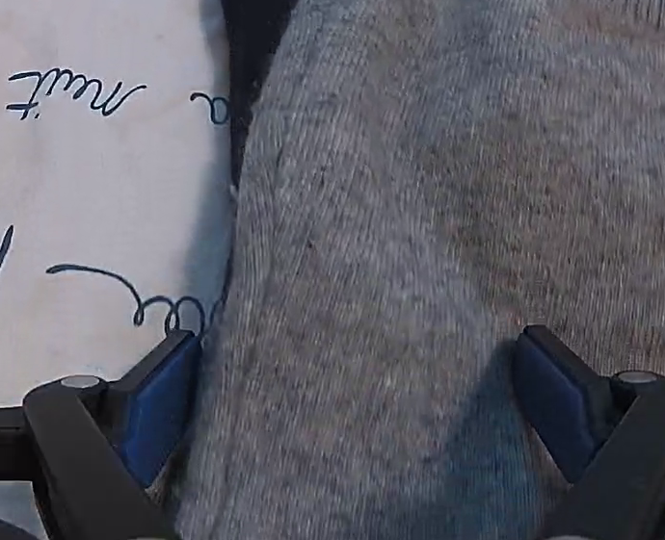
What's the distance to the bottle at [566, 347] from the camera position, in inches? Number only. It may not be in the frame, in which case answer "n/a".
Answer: n/a
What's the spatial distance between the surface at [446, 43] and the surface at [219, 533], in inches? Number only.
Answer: 5.3
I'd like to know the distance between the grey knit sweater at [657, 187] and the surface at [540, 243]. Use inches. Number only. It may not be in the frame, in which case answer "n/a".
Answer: 1.5
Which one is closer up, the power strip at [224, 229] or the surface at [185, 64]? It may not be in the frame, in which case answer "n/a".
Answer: n/a
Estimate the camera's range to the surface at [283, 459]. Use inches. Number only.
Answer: 5.5
